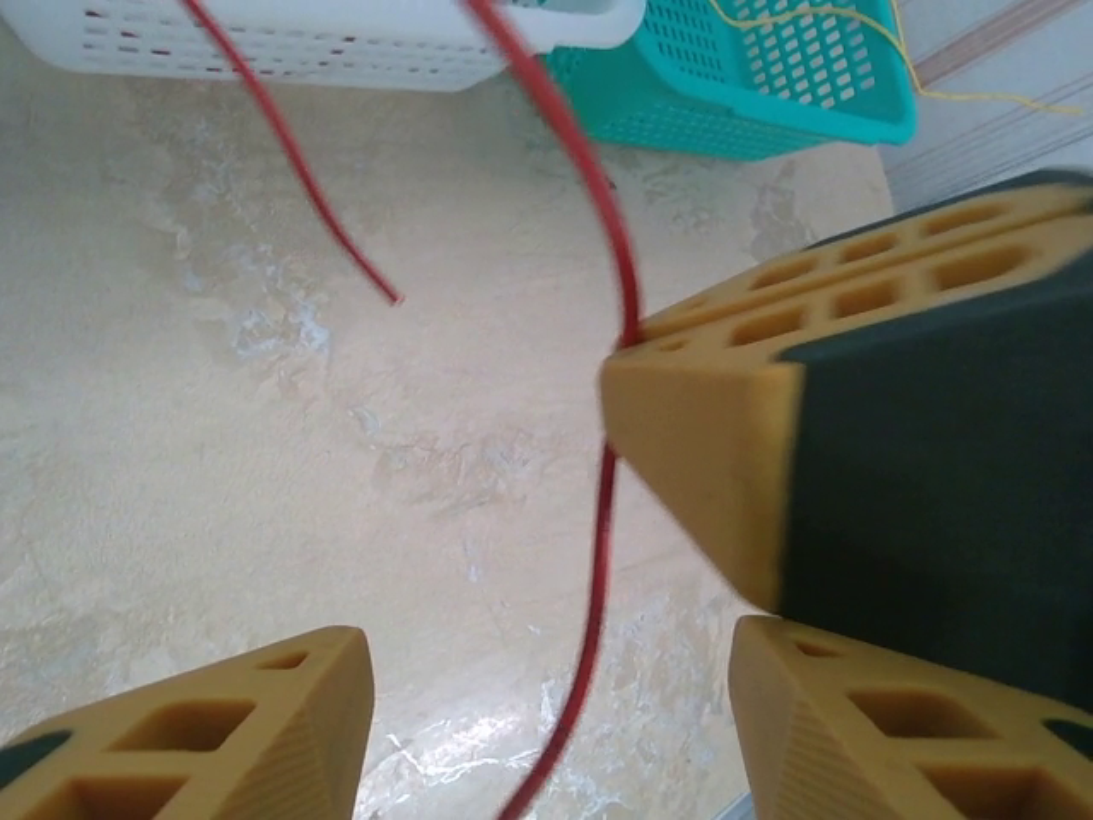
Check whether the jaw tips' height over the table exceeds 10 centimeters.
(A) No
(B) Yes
(B)
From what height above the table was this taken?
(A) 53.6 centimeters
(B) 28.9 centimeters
(B)
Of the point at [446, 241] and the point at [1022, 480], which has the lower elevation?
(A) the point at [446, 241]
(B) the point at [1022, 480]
(A)
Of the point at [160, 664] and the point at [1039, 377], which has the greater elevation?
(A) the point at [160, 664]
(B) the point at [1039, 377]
(B)
